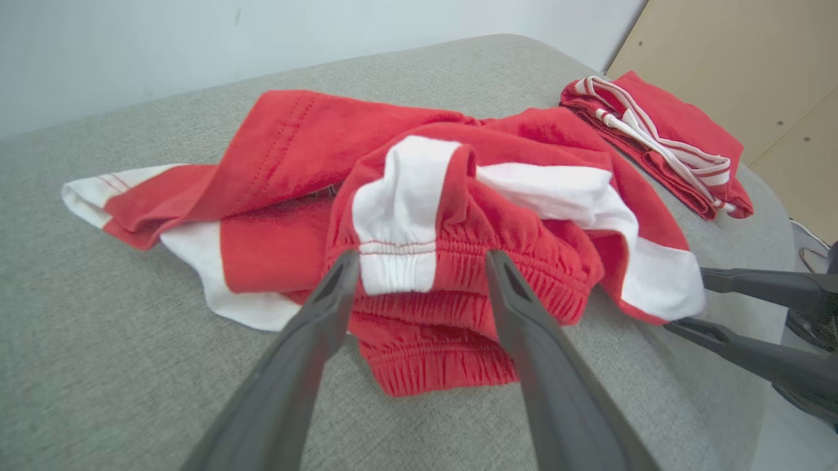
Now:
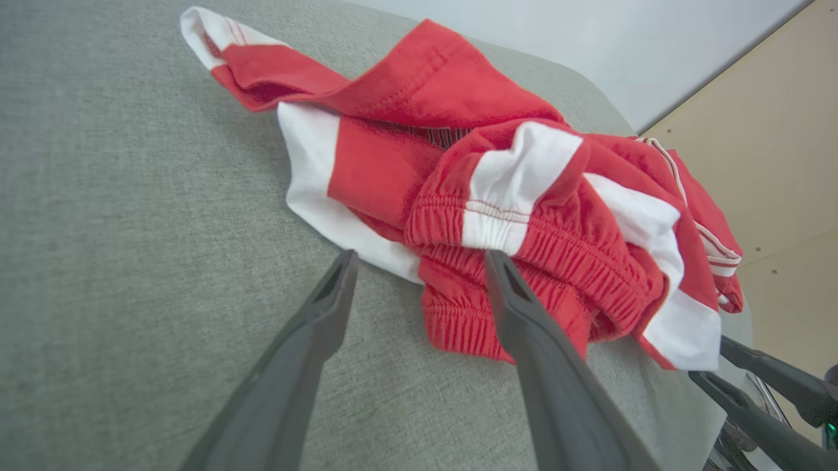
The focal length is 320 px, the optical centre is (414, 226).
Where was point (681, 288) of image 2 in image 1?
[643, 237]
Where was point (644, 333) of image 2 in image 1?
[622, 297]
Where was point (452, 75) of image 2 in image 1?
[311, 140]
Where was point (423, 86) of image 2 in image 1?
[279, 163]
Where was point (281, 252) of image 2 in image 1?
[225, 357]
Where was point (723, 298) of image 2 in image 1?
[728, 206]
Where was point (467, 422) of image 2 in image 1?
[452, 451]
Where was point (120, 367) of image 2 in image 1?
out of view
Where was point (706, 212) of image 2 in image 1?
[682, 126]
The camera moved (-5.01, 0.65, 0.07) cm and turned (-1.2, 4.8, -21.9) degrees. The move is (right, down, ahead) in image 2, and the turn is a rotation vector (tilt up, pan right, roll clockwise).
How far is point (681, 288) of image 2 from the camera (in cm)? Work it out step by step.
In image 1: (643, 237)
Lens distortion: too large to triangulate
Depth ≈ 16.3 cm
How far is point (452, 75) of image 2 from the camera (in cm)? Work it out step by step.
In image 1: (311, 140)
Lens distortion: small
With the camera's turn undone = (311, 140) rotated by (1.2, -4.8, 21.9) degrees = (323, 92)
Shift in x = 323 − 452 = -129 px
Pixels from centre = 323 − 414 = -91 px
Depth = (focal length × move right − pixels from centre × move ahead) ÷ shift = (320 × (-5.01) − (-91) × 0.07) ÷ (-129) = (-1603.2 − (-6.37)) ÷ (-129) = -1596.83 ÷ (-129) = 12.4 cm
